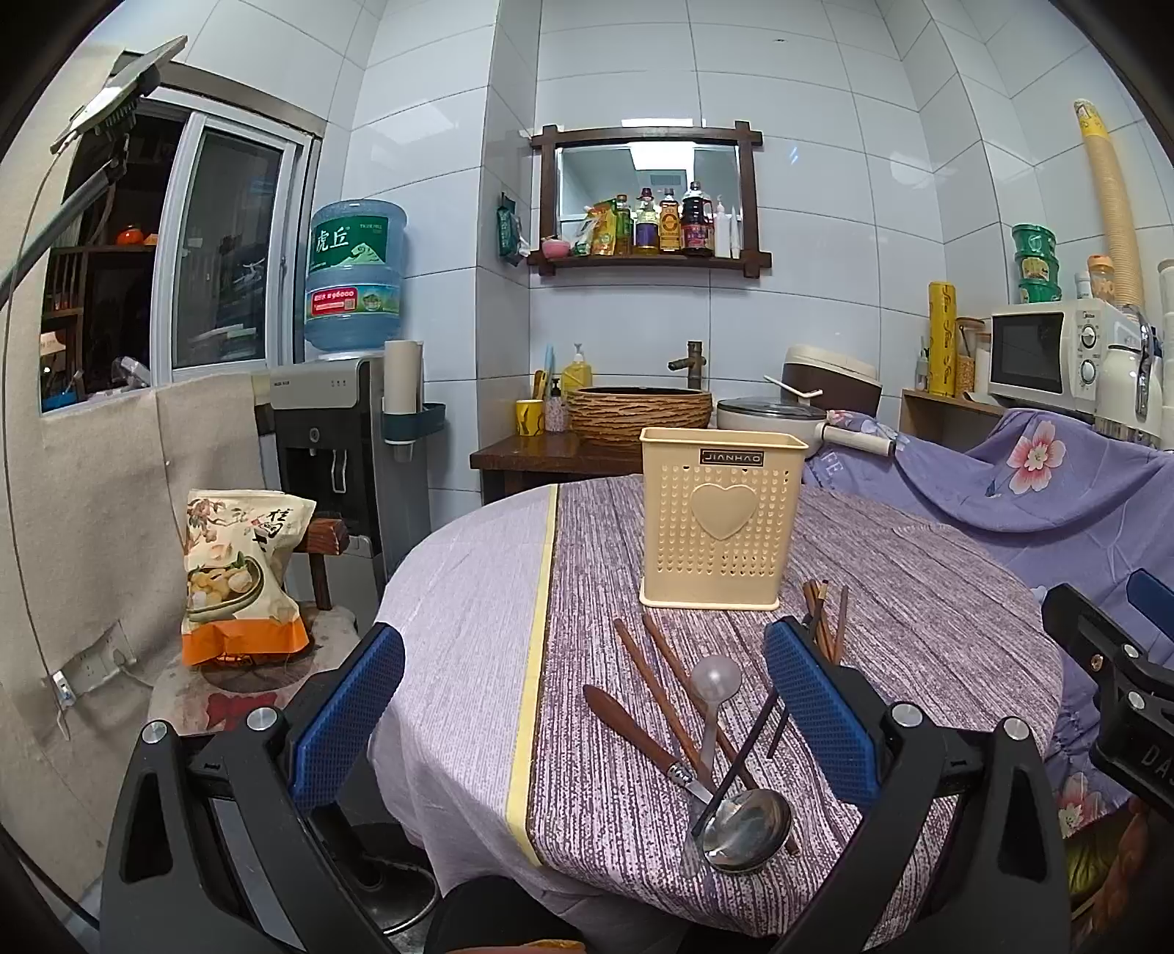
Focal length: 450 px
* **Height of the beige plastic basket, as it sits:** 152 millimetres
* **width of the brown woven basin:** 107 millimetres
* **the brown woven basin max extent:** 352 millimetres
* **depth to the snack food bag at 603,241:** 1235 millimetres
